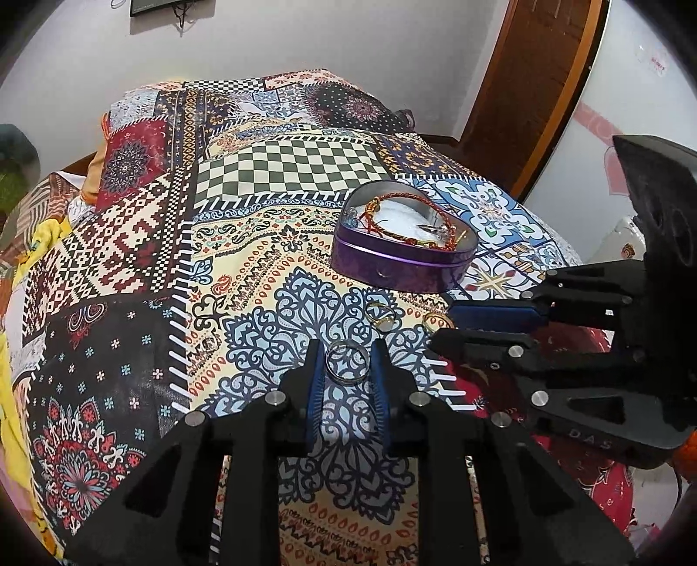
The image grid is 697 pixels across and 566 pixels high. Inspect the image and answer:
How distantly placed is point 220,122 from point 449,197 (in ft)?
1.456

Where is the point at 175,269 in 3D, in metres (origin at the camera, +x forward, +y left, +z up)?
(0.162, 0.124, 0.008)

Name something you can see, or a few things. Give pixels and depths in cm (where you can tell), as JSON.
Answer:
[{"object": "purple heart-shaped tin", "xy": [394, 270], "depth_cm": 15.9}, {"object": "patterned bedspread", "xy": [270, 279], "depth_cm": 15.8}, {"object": "wooden door", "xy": [536, 87], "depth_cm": 107.9}, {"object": "silver ring", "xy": [347, 367]}]

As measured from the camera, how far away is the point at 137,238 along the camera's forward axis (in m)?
0.169

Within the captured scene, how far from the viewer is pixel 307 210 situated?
211 mm

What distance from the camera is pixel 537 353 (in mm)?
90

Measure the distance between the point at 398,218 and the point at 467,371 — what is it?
0.381 ft

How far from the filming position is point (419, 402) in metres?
0.077

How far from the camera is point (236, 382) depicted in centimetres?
12.5

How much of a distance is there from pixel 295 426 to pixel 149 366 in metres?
0.098

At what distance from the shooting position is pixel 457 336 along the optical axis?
0.410 feet

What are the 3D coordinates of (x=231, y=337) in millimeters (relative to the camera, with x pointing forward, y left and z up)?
(139, 66, -32)

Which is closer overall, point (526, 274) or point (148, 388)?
point (148, 388)

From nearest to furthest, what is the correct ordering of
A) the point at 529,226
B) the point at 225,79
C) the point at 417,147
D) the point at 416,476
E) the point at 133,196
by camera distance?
the point at 416,476
the point at 133,196
the point at 529,226
the point at 417,147
the point at 225,79

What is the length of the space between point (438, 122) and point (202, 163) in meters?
2.122

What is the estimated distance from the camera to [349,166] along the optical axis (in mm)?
271

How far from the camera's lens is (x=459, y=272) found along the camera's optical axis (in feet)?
0.552

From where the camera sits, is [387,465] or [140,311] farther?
[140,311]
